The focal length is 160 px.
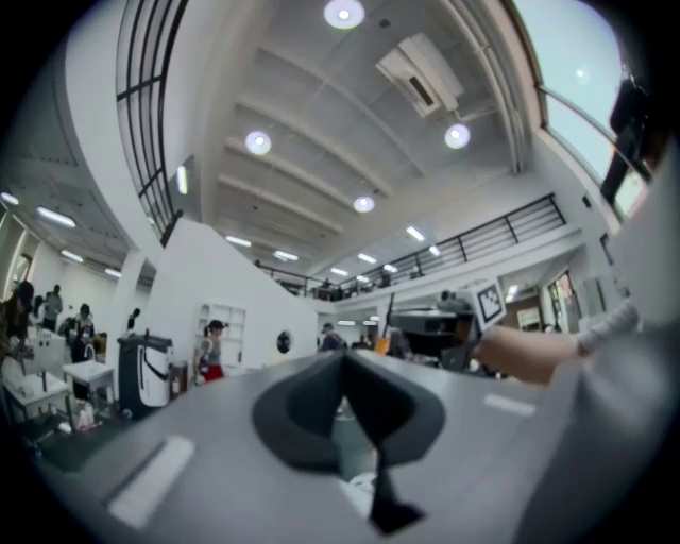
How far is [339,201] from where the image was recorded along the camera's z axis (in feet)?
19.87

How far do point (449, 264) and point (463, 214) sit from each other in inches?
59.26

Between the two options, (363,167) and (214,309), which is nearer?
(214,309)

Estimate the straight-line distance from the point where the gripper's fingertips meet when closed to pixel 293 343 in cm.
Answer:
405.9

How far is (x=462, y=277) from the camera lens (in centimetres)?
313.7

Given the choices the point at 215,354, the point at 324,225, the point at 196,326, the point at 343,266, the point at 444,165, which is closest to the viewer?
the point at 215,354

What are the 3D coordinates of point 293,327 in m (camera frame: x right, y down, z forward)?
(-1.170, 1.359, 3.782)

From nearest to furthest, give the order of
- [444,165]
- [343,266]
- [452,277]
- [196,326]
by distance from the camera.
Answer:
[196,326]
[452,277]
[444,165]
[343,266]

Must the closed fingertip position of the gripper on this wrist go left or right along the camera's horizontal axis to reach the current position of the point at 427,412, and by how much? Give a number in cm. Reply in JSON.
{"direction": "right", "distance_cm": 2.6}

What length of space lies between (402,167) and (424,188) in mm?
1023

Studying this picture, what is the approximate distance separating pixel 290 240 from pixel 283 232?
741 mm

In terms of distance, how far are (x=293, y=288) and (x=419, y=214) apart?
5384 millimetres

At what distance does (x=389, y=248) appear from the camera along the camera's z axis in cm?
767.8

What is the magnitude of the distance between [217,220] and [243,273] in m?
5.21

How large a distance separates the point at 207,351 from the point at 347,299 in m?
4.89

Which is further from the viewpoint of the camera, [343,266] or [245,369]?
[343,266]

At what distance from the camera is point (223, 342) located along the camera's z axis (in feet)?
8.61

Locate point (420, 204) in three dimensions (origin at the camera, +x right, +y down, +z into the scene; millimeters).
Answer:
(2595, -2255, 4674)

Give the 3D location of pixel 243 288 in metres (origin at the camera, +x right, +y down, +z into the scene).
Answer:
(-2.164, 0.338, 3.247)

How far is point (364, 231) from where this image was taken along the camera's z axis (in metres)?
6.42

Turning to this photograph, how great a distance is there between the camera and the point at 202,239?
114.77 inches

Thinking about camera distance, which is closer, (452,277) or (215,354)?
(215,354)

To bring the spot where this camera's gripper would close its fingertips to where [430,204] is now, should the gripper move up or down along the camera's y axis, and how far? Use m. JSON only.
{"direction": "up", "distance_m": 2.218}

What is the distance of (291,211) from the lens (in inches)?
249.58

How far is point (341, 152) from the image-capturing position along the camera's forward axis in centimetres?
402.8

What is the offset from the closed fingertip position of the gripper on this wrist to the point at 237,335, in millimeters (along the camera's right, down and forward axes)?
(-2131, 1222, 2726)

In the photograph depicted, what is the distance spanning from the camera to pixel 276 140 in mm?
3760
